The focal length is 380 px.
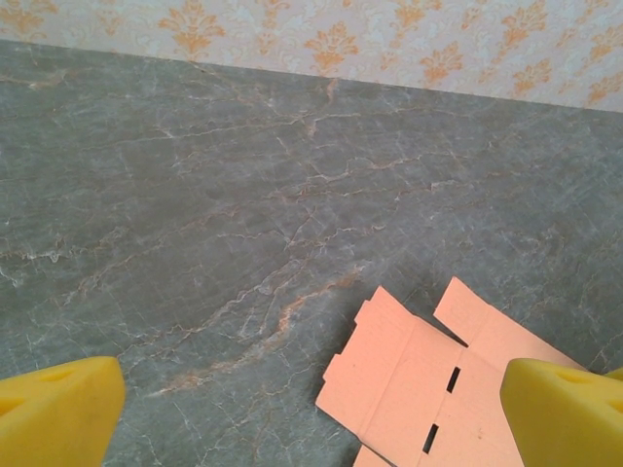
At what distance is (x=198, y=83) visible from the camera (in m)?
0.376

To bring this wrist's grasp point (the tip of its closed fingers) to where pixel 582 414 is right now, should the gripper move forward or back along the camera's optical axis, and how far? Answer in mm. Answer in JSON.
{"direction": "back", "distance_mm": 26}

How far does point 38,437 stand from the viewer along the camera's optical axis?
0.067 meters

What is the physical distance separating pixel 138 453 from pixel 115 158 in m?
0.216

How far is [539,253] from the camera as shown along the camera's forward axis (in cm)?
39.0

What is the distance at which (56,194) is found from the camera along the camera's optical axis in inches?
10.98

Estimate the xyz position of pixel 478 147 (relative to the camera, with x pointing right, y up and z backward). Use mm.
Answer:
(203, 103, -451)

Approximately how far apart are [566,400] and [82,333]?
0.835 ft

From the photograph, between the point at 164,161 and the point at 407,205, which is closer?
the point at 164,161

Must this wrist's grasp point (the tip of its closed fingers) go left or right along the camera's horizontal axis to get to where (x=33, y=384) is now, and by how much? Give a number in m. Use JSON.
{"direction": "left", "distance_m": 0.055}

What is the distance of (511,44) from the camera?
0.450 meters

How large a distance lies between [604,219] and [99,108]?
0.554 m

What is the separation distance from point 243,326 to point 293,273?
57mm

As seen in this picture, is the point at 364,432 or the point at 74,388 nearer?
the point at 74,388

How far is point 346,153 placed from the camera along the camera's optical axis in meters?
0.384

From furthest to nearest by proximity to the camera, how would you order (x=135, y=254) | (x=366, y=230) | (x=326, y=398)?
(x=366, y=230) → (x=135, y=254) → (x=326, y=398)

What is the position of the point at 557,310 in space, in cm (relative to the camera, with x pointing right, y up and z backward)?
(23.6, -7.2, -35.7)

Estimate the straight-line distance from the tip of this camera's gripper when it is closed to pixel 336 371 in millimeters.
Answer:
174

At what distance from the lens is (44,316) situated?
0.778 feet

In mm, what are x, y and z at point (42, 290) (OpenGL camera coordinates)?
(-170, -36, -244)

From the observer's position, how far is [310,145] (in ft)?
1.232

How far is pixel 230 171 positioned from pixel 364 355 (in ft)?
0.615

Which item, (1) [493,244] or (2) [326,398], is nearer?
(2) [326,398]

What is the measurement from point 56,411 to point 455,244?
347 mm

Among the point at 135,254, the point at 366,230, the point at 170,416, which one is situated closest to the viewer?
the point at 170,416

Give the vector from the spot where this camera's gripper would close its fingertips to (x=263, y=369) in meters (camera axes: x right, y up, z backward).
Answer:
(-0.031, -0.056, -0.164)

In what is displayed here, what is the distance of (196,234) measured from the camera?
0.294 m
